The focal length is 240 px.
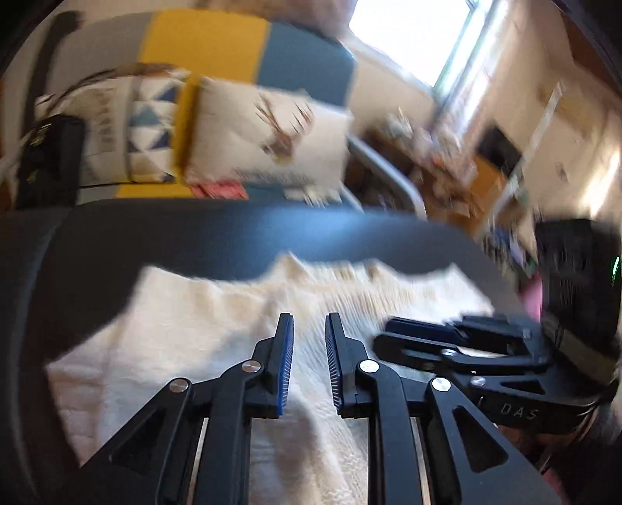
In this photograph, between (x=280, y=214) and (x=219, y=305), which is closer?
(x=219, y=305)

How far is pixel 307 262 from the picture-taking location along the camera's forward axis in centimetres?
19.2

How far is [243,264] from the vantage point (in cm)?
16.9

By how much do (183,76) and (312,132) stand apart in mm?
382

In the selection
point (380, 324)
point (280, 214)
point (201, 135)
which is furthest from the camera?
point (201, 135)

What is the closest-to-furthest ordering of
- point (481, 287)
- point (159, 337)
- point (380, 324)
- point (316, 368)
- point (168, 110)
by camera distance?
1. point (159, 337)
2. point (316, 368)
3. point (380, 324)
4. point (481, 287)
5. point (168, 110)

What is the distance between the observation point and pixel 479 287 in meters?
0.264

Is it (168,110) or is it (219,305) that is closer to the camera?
(219,305)

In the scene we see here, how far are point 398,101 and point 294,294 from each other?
131.2cm

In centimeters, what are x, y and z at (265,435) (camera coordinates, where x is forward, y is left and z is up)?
(10.4, 2.3, -9.7)

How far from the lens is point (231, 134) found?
51.4 cm

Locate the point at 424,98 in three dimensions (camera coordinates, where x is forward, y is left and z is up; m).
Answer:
(1.012, -0.669, 0.919)

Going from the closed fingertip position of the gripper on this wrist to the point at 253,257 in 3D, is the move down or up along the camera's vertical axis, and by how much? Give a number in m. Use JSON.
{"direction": "up", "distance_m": 0.037}

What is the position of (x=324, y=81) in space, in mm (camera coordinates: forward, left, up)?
(534, -49, 503)

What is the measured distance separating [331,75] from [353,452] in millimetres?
770

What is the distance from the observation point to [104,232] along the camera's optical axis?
13.8cm

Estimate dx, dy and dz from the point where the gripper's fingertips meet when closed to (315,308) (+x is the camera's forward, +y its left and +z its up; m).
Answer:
(0.032, -0.006, 0.001)

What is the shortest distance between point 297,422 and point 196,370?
2.54 inches

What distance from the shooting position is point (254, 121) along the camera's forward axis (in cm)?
50.8

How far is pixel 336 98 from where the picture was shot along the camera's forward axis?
22.78 inches

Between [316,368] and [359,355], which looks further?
[316,368]

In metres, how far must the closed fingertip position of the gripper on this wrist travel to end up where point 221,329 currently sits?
0.053

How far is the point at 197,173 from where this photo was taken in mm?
535

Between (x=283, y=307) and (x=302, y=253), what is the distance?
0.181ft

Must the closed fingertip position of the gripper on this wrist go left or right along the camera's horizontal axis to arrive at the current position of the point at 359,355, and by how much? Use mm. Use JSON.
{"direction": "right", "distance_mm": 21}

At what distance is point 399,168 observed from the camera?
116.6 centimetres

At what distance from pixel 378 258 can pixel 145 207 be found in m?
0.220
